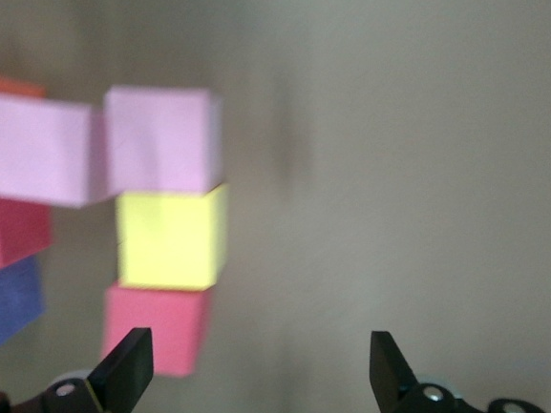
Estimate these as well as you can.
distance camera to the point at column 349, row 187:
29.2 centimeters
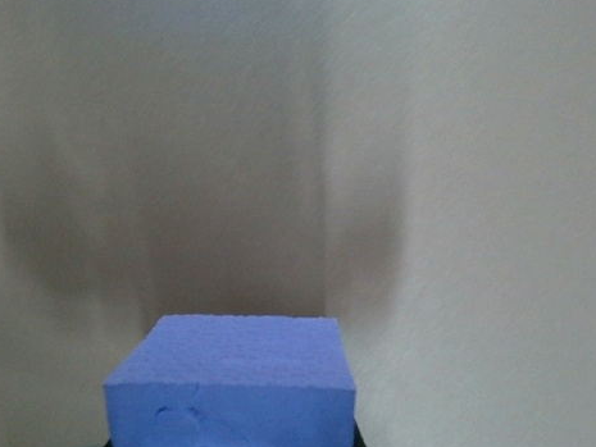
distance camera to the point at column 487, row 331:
18.6 centimeters
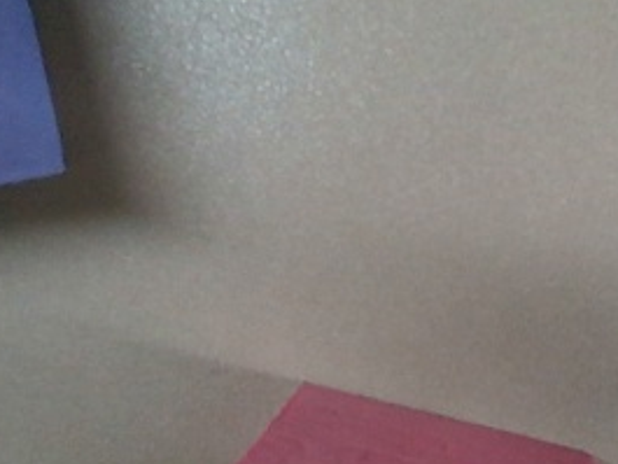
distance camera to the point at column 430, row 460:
14.8 centimeters
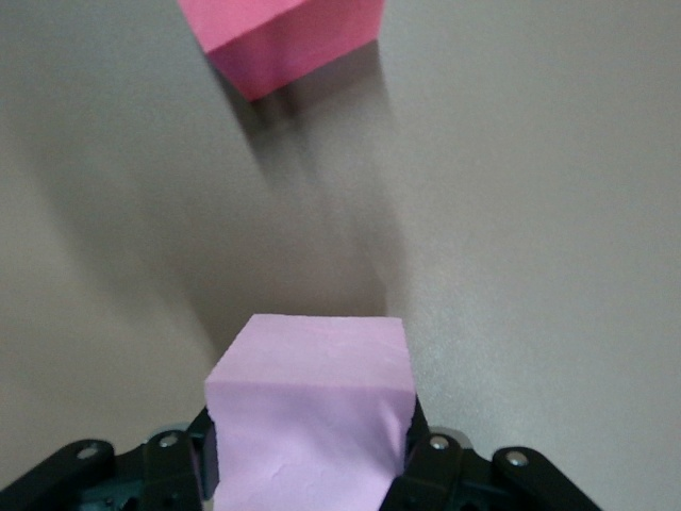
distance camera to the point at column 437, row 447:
11.2 centimeters
